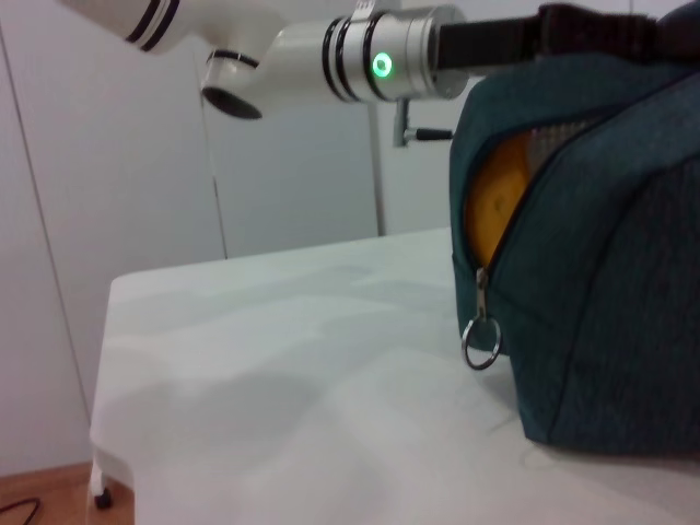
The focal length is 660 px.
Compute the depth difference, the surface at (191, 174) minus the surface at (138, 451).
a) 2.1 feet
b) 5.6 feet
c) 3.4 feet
c) 3.4 feet
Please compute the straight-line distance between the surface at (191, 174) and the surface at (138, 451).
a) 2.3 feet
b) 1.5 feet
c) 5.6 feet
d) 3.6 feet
d) 3.6 feet
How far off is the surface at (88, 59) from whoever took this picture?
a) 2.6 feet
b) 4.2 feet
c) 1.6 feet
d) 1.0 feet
b) 4.2 feet
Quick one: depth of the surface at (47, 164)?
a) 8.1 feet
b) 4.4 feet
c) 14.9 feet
b) 4.4 feet
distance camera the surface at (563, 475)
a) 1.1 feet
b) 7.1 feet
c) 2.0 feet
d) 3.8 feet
a) 1.1 feet
